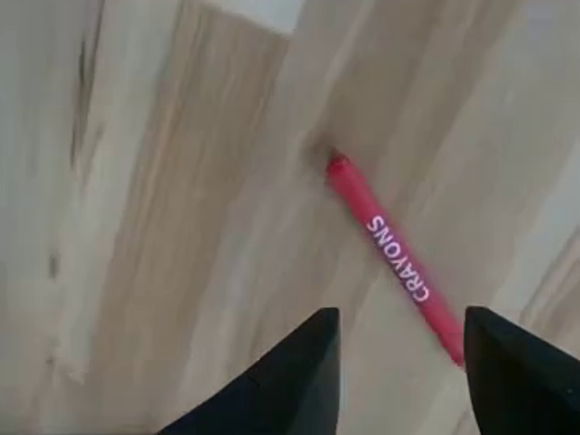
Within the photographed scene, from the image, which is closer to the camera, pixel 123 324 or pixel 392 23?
pixel 392 23

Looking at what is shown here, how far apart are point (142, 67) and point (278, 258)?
0.070m

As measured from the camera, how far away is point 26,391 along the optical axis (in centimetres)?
20.3

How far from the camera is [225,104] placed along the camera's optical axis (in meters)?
0.159

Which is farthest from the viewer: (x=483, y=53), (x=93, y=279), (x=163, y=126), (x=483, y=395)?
(x=93, y=279)

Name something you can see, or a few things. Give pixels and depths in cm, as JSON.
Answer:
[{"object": "red crayon", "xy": [394, 258], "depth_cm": 16.4}]

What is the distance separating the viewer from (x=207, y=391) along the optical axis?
193 mm

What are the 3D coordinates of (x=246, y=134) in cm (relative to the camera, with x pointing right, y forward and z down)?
(-1.3, 16.1, -2.5)

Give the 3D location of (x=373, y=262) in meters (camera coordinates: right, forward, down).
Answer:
(0.028, 0.168, 0.015)

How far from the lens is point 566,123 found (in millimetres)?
145

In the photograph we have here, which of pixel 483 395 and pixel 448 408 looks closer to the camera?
pixel 483 395

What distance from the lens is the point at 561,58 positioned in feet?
0.460

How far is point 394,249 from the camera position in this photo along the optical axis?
163mm

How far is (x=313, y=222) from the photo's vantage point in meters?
0.167

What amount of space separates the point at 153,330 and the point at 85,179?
0.056 metres

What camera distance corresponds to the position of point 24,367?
20.0 cm

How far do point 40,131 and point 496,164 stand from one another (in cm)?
13.9

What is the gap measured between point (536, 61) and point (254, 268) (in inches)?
4.23
